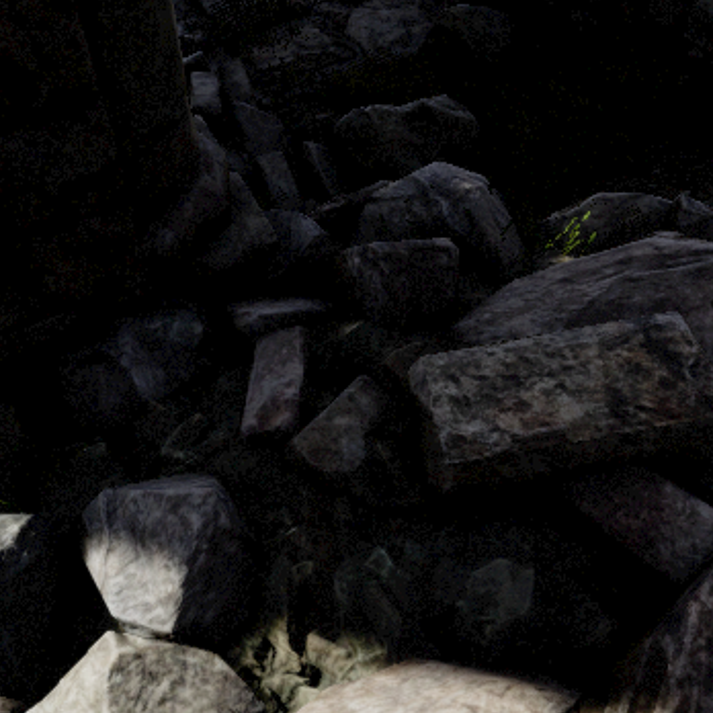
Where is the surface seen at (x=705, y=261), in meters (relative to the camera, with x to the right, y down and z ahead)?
(1.00, -0.27, 2.14)

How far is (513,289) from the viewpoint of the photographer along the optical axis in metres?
2.20

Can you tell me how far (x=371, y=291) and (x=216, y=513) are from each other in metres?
0.94

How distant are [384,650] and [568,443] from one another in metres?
0.61

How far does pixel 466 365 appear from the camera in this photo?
1.67m

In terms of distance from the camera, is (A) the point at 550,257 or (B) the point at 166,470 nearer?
(B) the point at 166,470

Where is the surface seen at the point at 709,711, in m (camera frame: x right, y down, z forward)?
(0.55, 0.57, 1.13)

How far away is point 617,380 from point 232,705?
112 centimetres

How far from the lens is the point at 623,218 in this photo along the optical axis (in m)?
3.29

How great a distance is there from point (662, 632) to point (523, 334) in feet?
3.30

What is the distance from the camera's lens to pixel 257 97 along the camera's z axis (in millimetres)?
5183

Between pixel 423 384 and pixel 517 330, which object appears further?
pixel 517 330

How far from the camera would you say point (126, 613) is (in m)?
1.39

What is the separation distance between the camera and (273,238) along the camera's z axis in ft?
8.36

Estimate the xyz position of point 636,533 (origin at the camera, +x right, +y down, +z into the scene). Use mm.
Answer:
(589, 387, 1527)

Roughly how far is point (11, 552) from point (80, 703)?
17.2 inches

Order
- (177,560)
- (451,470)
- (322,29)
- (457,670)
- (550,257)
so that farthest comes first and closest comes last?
(322,29) → (550,257) → (451,470) → (177,560) → (457,670)

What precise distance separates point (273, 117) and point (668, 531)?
12.6 feet

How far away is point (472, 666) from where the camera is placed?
4.44 feet

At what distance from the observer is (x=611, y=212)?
3.32 m

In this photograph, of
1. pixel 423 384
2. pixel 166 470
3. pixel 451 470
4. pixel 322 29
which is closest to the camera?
pixel 451 470

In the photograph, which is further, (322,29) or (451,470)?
(322,29)

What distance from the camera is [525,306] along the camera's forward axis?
6.93 feet
